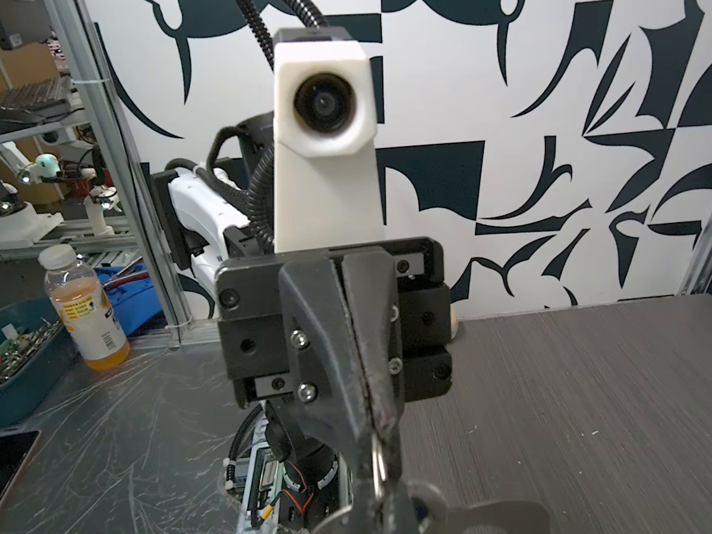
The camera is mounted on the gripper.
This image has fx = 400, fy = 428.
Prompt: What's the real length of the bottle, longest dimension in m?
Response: Roughly 0.198m.

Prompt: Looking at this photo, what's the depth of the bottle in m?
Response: Roughly 0.591m.

